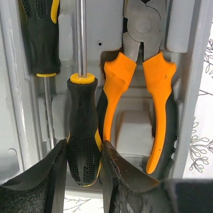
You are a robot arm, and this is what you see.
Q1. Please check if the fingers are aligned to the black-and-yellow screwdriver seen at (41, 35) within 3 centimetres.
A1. no

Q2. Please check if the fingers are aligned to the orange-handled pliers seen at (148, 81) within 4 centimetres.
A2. no

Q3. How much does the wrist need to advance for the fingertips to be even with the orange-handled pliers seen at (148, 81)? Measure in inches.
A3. 0.8 inches

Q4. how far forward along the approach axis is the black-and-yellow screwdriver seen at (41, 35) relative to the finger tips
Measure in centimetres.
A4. 4.4 centimetres

